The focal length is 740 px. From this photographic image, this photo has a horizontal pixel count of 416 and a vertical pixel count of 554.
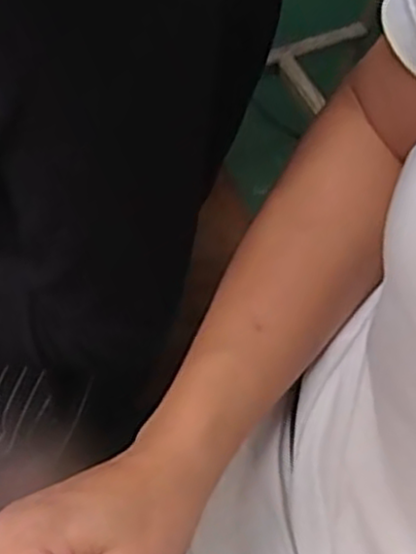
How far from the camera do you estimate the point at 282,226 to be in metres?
0.361

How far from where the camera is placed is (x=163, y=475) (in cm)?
28.4

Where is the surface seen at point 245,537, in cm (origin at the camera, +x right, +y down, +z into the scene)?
(2.0, 13.6, 37.3)

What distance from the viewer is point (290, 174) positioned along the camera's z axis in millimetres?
375

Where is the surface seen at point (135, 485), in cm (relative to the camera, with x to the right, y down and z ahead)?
(-2.8, 8.1, 27.8)

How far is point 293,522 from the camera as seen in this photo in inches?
13.75

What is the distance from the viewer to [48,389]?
49.9 centimetres

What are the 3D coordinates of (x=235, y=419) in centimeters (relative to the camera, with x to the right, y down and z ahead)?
(1.2, 6.1, 31.2)

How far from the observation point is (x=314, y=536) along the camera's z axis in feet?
1.084

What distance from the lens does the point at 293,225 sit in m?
0.358

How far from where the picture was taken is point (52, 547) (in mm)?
259

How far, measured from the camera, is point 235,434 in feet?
1.017

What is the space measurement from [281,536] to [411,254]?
0.591 ft
